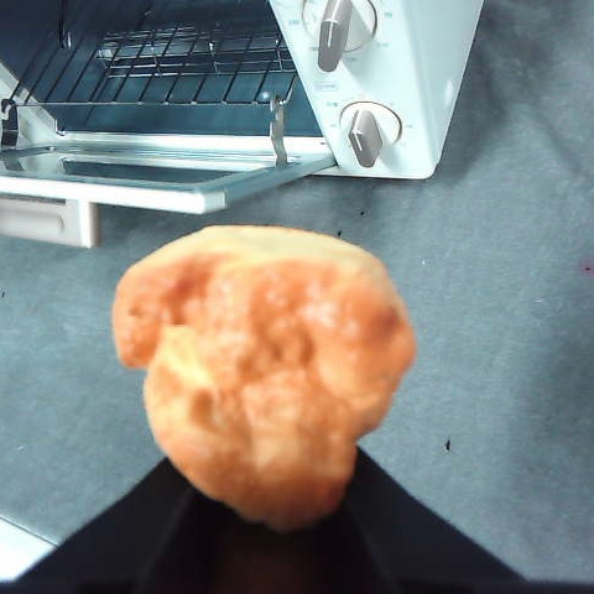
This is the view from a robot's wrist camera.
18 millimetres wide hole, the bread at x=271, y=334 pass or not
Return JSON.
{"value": false}

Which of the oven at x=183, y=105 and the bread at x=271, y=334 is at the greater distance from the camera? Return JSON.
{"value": "oven"}

